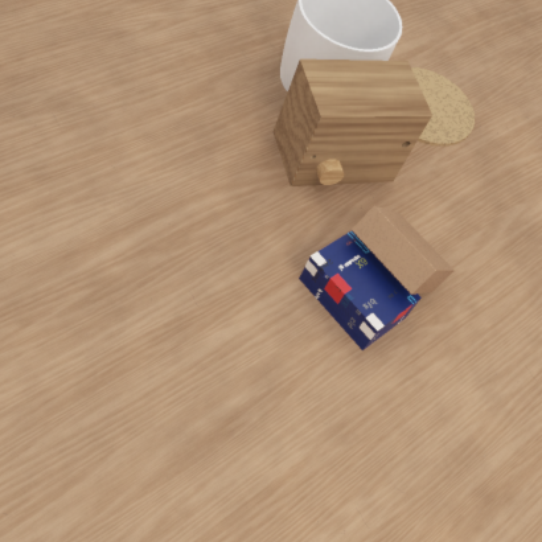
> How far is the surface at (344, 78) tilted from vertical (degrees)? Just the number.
90
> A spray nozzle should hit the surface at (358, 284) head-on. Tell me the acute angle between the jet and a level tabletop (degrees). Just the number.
90
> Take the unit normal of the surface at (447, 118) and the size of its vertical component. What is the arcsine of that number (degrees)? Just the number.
90
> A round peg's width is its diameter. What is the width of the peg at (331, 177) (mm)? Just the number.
20
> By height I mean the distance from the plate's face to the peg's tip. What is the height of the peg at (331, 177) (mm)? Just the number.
11
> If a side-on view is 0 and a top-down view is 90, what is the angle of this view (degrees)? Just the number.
55
